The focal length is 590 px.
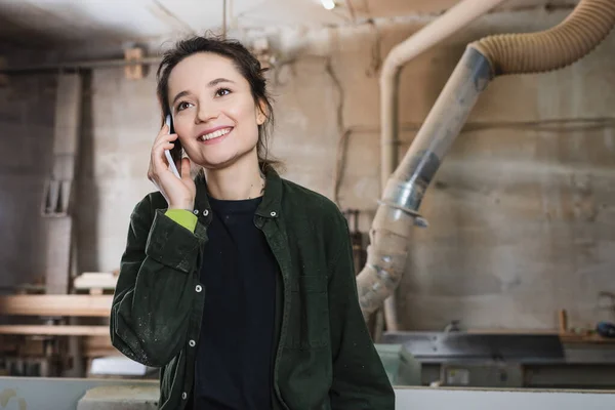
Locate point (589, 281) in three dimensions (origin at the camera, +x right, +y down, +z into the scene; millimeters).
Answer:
(1026, 278, 2139)

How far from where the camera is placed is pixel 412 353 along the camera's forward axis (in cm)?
213

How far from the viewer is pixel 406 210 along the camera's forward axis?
2146mm

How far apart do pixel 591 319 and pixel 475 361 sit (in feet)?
1.46

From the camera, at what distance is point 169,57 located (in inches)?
42.4

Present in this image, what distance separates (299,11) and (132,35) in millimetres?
660

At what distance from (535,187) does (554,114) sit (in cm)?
28

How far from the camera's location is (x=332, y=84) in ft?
7.41

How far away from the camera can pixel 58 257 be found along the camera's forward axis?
7.53 feet

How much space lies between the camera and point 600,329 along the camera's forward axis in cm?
212

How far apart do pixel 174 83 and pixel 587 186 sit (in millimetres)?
1679

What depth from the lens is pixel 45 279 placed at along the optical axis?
2285 millimetres

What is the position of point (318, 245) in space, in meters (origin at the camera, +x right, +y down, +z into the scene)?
(0.02, 0.07, 1.03)

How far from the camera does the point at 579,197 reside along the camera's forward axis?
2.15 m

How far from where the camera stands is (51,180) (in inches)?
91.4

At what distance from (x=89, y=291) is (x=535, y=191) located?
174 cm

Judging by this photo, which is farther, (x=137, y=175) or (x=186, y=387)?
(x=137, y=175)

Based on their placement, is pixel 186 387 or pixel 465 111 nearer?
pixel 186 387

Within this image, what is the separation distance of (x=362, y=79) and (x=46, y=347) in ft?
5.17

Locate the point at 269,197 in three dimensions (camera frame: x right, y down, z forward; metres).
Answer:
(-0.07, -0.01, 1.02)
